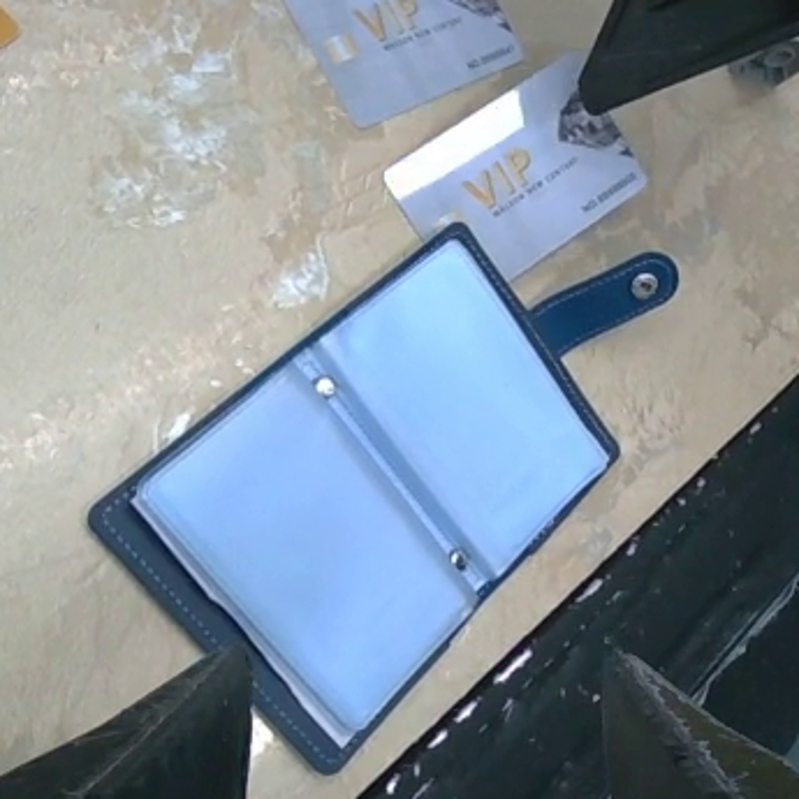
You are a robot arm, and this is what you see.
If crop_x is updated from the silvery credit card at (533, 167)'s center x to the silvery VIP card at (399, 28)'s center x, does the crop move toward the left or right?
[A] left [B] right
A
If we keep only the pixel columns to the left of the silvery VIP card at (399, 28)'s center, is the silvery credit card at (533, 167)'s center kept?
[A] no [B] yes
A
